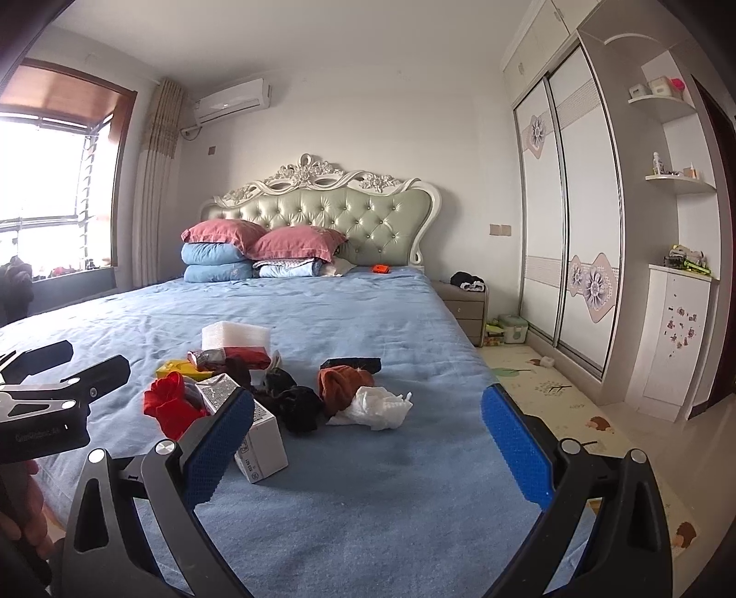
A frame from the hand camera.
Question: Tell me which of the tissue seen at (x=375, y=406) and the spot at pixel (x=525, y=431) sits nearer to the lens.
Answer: spot at pixel (x=525, y=431)

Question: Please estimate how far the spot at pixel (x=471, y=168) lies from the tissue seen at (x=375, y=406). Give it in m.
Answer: 2.28

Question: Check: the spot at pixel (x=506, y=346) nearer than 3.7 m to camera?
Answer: Yes

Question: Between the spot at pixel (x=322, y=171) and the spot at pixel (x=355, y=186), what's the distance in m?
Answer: 0.31

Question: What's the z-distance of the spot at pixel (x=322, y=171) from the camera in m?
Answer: 2.06

